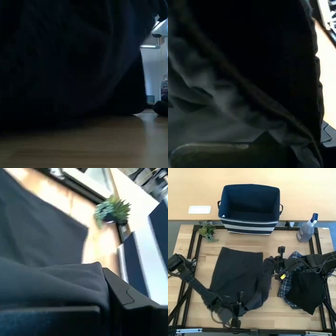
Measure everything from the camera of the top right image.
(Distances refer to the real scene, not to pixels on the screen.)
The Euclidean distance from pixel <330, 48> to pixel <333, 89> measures thirteen centimetres.
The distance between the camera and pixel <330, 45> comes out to thirty-four centimetres.
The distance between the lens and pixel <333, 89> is twenty-five centimetres.
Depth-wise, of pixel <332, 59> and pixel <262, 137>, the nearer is pixel <262, 137>.
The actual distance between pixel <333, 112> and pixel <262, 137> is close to twenty centimetres.
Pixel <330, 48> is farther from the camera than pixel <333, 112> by eleven centimetres.
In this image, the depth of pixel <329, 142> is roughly five centimetres.
